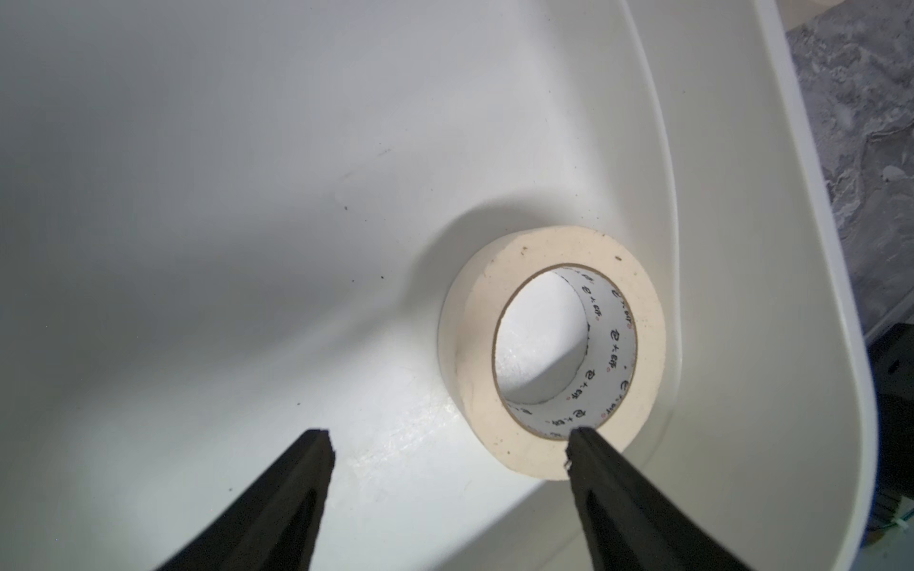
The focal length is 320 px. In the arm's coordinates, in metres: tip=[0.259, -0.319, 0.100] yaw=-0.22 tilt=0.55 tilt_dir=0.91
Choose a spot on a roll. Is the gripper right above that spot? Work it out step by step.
Roll: at (607, 399)
Where the gripper would land: (413, 373)
Offset right in the image ~ 0.096 m
Offset up in the image ~ -0.011 m
Image right, in the arm's axes = (cos(yaw), sin(yaw)) = (cos(-0.22), sin(-0.22)) = (0.976, -0.218)
Image up, in the arm's axes = (-sin(yaw), cos(yaw)) = (0.218, 0.976)
Move = offset right * image right + offset up * image up = 0.096 * (0.976, -0.218) + (-0.011) * (0.218, 0.976) = (0.091, -0.032) m
Goal = tip + move = (0.259, -0.319) + (0.091, -0.032) = (0.350, -0.351) m
Length of the move = sqrt(0.091**2 + (-0.032)**2) = 0.096 m
Lined up (within 0.02 m)? 0.096 >= 0.02, so no
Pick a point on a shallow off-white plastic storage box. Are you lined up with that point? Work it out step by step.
Shallow off-white plastic storage box: at (264, 165)
Where the gripper would land: (413, 373)
Offset right in the image ~ -0.071 m
Offset up in the image ~ 0.099 m
Image right, in the arm's axes = (cos(yaw), sin(yaw)) = (cos(-0.22), sin(-0.22)) = (0.976, -0.218)
Image up, in the arm's axes = (-sin(yaw), cos(yaw)) = (0.218, 0.976)
Move = offset right * image right + offset up * image up = -0.071 * (0.976, -0.218) + 0.099 * (0.218, 0.976) = (-0.048, 0.112) m
Goal = tip + move = (0.259, -0.319) + (-0.048, 0.112) = (0.211, -0.207) m
Length of the move = sqrt((-0.048)**2 + 0.112**2) = 0.122 m
Lined up (within 0.02 m)? 0.122 >= 0.02, so no
